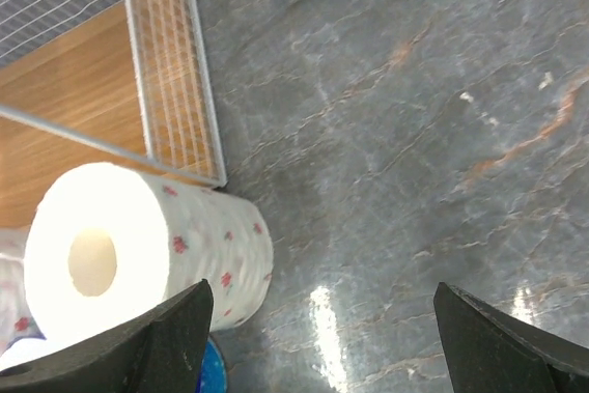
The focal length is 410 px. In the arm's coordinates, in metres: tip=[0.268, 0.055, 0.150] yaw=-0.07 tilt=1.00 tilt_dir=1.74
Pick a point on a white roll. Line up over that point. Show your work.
White roll: pixel (120, 239)
Spot straight below the gripper: (396, 281)
Gap right in the image ~ -0.122 m
Gap up in the image ~ 0.027 m
Image right, in the arm's axes = (cos(yaw), sin(yaw)) = (cos(-0.07), sin(-0.07)) = (0.998, -0.070)
Image up, in the arm's axes = (-sin(yaw), cos(yaw)) = (0.070, 0.998)
Move = gap right * image right + gap up * image up = -0.122 * (0.998, -0.070) + 0.027 * (0.070, 0.998) = (-0.120, 0.035) m
New position = tip + move = (0.268, 0.055) + (-0.120, 0.035) = (0.148, 0.090) m
Length of the move = sqrt((-0.120)**2 + 0.035**2) = 0.125 m
Lined up to begin with (within 0.02 m)? 0.125 >= 0.02, so no
